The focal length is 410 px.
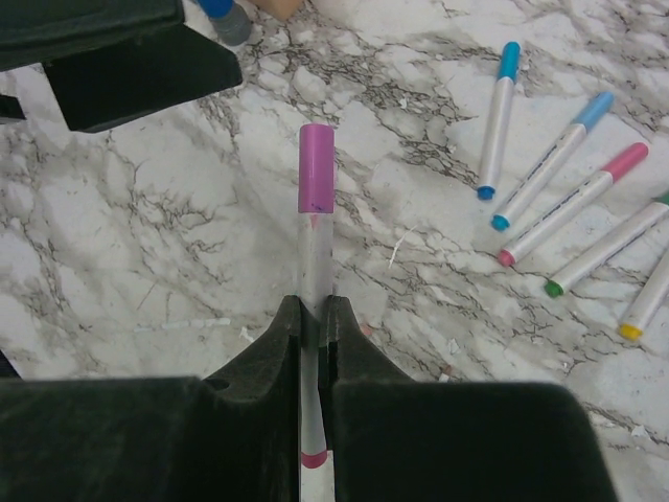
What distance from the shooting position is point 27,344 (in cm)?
37.2

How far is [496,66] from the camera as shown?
0.32 m

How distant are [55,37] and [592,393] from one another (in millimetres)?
320

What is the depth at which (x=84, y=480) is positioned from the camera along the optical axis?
29 millimetres

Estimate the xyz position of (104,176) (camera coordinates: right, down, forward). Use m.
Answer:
(-0.219, -0.072, 0.385)

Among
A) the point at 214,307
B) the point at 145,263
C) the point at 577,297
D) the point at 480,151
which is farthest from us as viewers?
the point at 145,263

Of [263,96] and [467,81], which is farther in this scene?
[263,96]

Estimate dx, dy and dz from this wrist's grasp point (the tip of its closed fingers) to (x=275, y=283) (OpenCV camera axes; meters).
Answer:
(-0.042, 0.006, 0.179)

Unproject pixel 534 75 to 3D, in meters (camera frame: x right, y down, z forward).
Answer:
(0.151, -0.135, 0.310)

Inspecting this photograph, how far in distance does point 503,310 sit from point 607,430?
0.318ft

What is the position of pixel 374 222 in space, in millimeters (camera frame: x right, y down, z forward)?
(29, -24, 318)

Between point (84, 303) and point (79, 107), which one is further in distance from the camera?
point (84, 303)

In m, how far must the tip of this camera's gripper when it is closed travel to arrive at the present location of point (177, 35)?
0.12

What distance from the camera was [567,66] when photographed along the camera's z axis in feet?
1.00

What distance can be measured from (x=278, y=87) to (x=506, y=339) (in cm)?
27.5

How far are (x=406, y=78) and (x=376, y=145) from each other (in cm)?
6.1

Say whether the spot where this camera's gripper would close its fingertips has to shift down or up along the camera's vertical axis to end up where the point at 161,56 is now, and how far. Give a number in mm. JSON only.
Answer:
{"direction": "up", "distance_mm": 97}

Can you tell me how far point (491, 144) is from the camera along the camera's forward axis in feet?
0.99

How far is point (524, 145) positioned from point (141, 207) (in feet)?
1.06

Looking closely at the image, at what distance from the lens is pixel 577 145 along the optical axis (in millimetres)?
291

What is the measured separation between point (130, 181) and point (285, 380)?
0.36m

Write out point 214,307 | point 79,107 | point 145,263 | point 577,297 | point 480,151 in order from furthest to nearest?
point 145,263 > point 214,307 > point 480,151 > point 577,297 > point 79,107

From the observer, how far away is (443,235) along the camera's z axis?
0.30 metres

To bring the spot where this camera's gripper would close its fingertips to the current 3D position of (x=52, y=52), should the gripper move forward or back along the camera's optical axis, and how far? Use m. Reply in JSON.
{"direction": "back", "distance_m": 0.065}

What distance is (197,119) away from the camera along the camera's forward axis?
1.219 ft

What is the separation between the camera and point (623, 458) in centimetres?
25.6

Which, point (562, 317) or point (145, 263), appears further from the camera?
point (145, 263)
